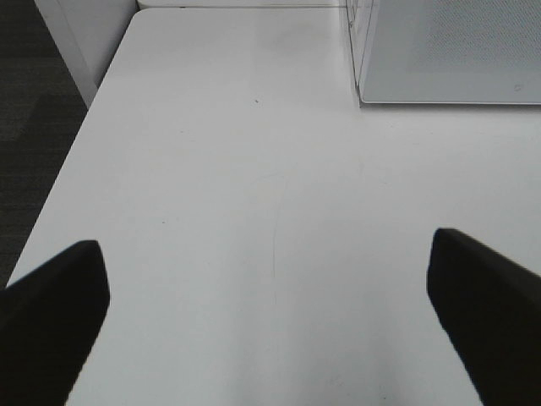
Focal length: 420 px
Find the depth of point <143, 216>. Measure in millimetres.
About 440 millimeters.
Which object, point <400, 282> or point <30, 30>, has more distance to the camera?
Point <30, 30>.
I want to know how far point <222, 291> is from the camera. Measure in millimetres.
About 383 millimeters.
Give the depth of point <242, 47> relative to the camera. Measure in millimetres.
About 629 millimeters.
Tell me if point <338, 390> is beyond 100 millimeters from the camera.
Yes.
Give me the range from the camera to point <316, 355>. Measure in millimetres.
About 345 millimeters.
